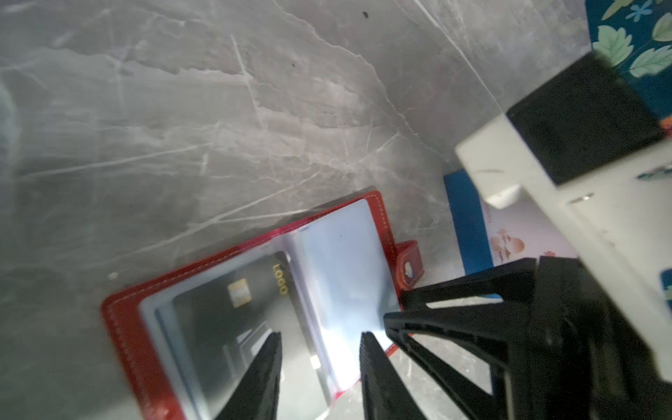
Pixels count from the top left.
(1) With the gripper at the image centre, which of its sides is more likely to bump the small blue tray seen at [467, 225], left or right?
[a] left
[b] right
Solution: b
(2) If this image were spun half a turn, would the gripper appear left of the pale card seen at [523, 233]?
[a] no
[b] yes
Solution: a
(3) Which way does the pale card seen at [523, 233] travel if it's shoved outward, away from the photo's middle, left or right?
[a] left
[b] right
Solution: b
